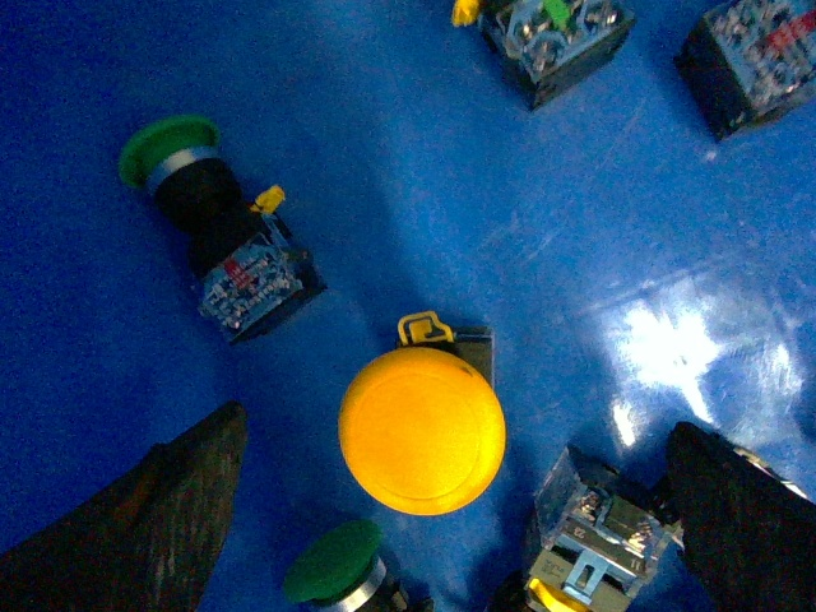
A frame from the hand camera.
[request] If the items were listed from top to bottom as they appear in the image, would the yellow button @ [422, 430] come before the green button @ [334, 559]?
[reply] yes
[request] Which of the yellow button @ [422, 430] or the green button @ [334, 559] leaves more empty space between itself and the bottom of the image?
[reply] the yellow button
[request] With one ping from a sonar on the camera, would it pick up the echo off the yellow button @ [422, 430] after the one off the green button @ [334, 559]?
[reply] no
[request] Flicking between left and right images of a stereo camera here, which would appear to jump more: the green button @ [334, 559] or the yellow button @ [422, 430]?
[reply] the yellow button
